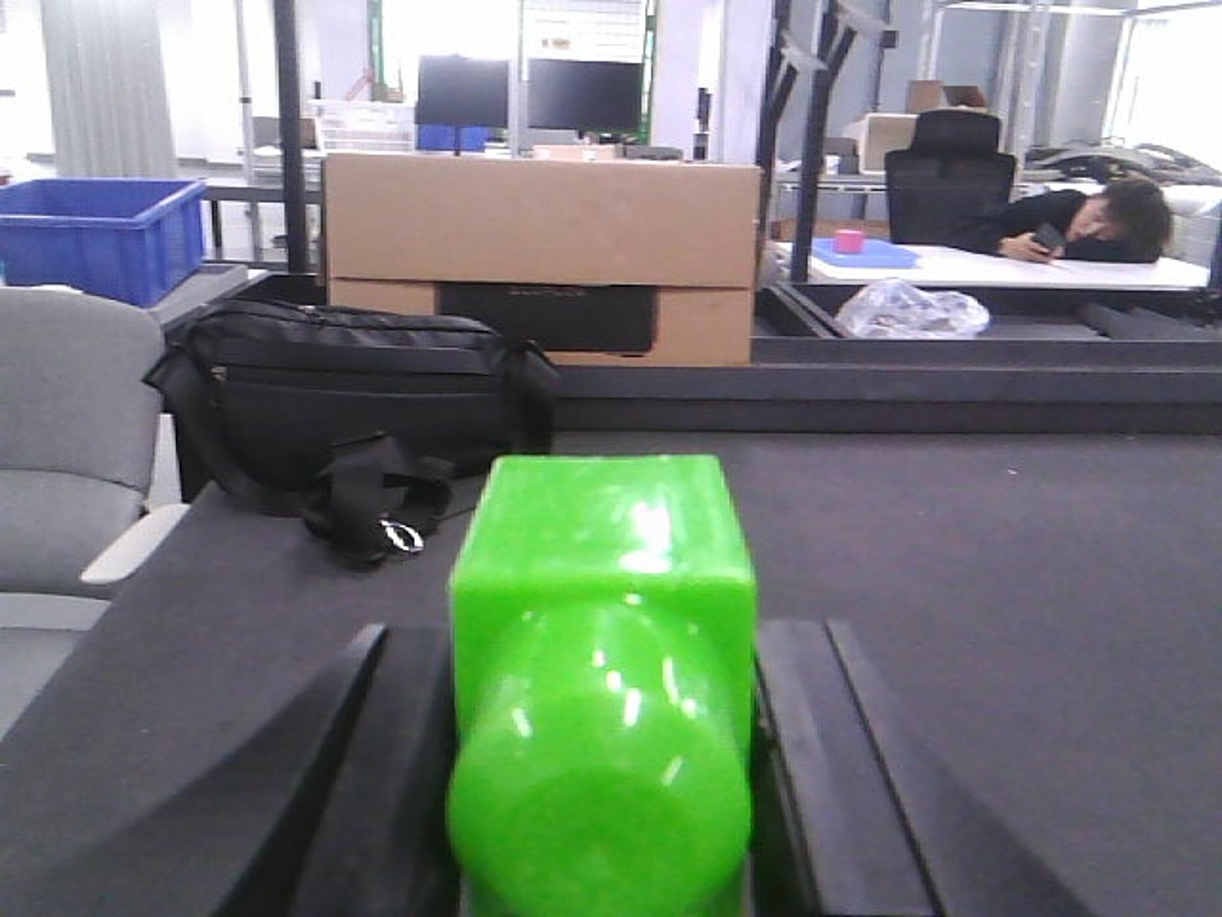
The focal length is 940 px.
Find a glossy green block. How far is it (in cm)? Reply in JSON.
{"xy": [604, 583], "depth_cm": 9.0}
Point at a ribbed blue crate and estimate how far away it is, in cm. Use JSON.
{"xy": [121, 239], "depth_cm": 145.4}
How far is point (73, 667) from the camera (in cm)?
60.1
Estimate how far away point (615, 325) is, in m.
1.00
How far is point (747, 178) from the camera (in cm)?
97.2
